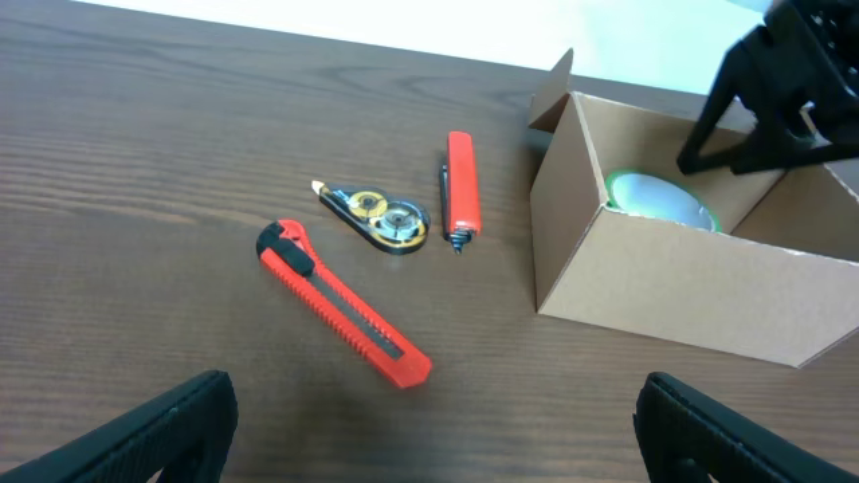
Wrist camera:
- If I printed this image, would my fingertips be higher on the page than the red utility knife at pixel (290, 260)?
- No
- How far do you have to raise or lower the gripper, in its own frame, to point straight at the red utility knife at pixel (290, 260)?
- Down 5.9 cm
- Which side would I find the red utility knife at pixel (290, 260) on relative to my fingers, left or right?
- Left
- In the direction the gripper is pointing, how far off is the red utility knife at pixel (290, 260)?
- 16.9 cm
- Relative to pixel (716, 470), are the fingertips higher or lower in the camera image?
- Higher
